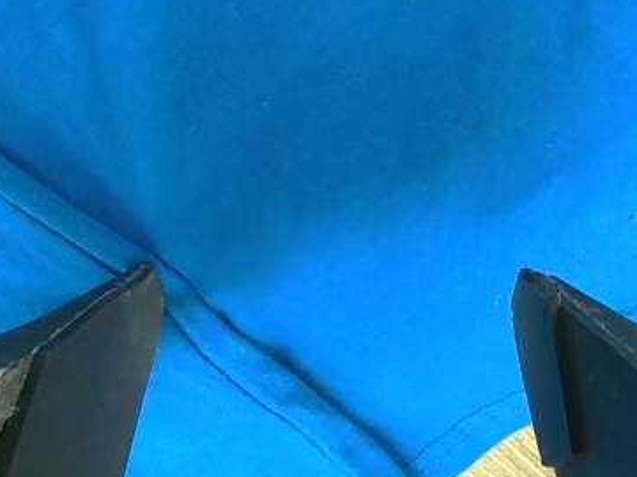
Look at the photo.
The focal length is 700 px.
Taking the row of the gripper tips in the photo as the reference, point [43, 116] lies above it.
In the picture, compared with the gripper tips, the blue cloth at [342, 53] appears higher.
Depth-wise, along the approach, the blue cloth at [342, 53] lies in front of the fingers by 1.1 inches.
